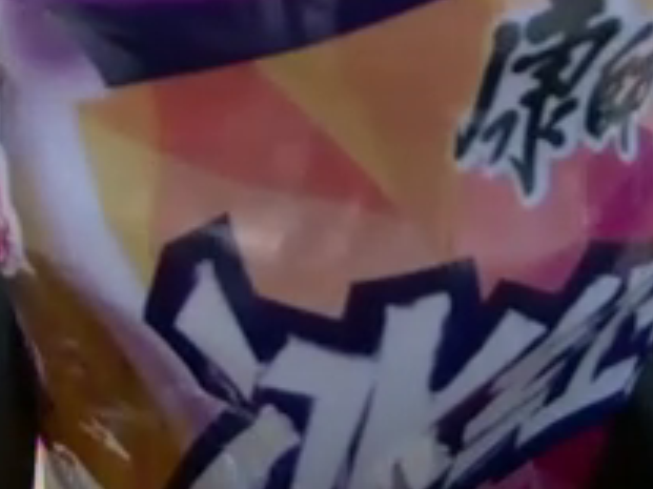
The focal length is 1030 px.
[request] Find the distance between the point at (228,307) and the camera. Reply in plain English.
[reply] Measured from the camera, the point at (228,307) is 6.9 cm away.
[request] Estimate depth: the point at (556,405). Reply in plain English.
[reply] The point at (556,405) sits 8.0 cm from the camera.
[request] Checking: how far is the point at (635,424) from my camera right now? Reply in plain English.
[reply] The depth at the point at (635,424) is 8.5 cm.
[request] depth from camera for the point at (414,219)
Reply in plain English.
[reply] Measured from the camera, the point at (414,219) is 6.6 cm away.
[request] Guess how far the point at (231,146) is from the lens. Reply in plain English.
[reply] Seen from the camera, the point at (231,146) lies at a depth of 6.3 cm.
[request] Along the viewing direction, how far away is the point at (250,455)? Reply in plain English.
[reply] The point at (250,455) is at a depth of 7.6 cm.
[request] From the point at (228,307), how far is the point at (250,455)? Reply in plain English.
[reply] The direct distance between the point at (228,307) and the point at (250,455) works out to 1.3 cm.
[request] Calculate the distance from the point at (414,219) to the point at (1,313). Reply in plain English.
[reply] The actual distance between the point at (414,219) and the point at (1,313) is close to 3.9 cm.
